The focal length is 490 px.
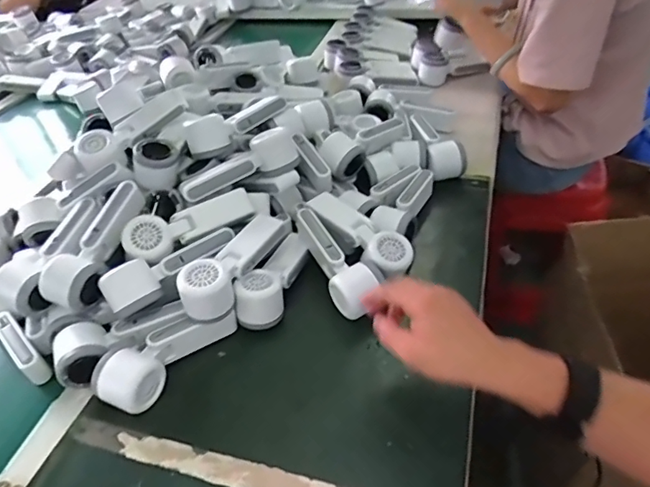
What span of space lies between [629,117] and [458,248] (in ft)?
1.80

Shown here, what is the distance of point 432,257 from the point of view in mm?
689

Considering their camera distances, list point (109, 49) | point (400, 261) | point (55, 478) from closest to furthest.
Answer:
point (55, 478)
point (400, 261)
point (109, 49)

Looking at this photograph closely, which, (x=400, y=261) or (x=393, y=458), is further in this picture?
(x=400, y=261)

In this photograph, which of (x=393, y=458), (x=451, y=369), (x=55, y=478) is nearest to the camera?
(x=451, y=369)

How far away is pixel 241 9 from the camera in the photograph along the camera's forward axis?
55.06 inches

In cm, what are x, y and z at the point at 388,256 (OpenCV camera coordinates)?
(7.8, 1.6, 60.6)

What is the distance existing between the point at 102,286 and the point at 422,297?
36.0 centimetres

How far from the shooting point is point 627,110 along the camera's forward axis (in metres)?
0.94

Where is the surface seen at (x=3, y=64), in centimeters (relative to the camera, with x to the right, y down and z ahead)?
(-79.9, -44.4, 122.0)

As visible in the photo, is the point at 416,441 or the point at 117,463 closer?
the point at 117,463

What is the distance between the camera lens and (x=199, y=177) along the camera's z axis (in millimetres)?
658

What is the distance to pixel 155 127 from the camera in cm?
72.3

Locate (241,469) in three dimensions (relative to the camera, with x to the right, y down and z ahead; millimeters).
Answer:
(-81, 220, 479)

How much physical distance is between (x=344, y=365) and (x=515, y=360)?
8.72 inches

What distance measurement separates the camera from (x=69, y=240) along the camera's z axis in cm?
61.1

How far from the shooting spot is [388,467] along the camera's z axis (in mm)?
554

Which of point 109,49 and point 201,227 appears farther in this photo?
point 109,49

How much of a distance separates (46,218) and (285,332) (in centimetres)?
36.2

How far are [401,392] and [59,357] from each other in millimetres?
384

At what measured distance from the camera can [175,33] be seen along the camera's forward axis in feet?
4.13

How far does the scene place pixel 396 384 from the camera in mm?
563

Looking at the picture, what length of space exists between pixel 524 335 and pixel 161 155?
952mm
